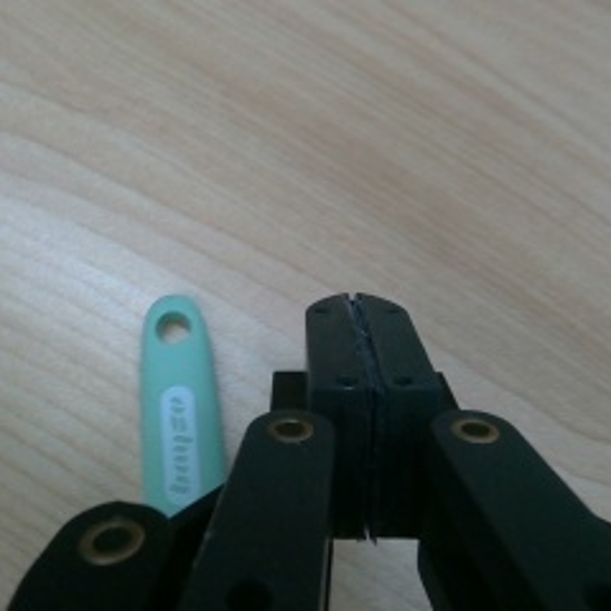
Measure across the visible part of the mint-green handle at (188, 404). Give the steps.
Physical size ≈ 1.7 cm
Opposite edges: (141, 407), (218, 403)
Size in the image = √((218 − 141)² + (407 − 403)²) = 77 px
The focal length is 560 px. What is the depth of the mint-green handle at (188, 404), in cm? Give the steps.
Depth = focal length × physical size / size in the image = 560 × 1.7 / 77 = 12.4 cm
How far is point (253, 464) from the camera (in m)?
0.065
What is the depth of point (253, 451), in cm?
6.7
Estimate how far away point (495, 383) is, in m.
0.139
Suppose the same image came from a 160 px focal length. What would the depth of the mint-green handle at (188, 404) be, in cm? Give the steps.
Depth = focal length × physical size / size in the image = 160 × 1.7 / 77 = 3.5 cm
